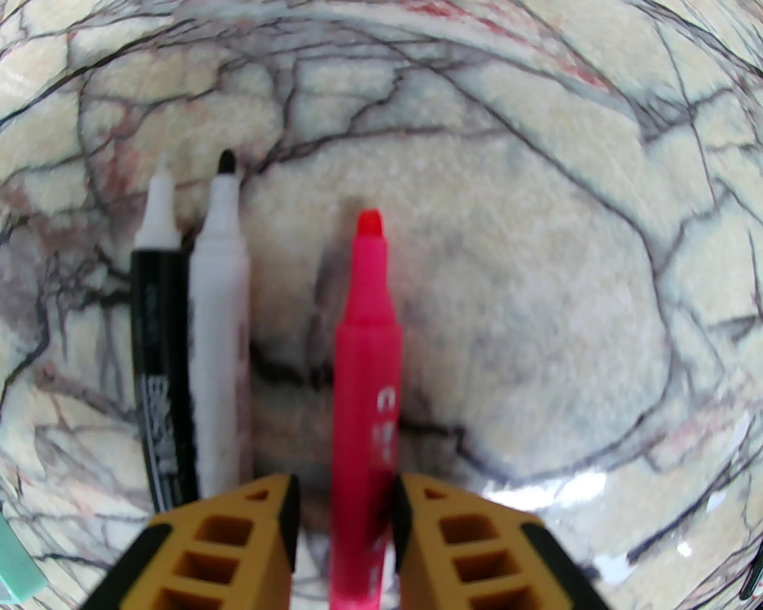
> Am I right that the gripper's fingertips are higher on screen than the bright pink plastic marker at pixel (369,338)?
No.
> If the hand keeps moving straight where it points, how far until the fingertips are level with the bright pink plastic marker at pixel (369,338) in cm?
0.9 centimeters.
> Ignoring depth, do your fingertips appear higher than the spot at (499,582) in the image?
Yes.
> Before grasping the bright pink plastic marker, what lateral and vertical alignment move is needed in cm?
1.0 centimeters right, 3.6 centimeters up.
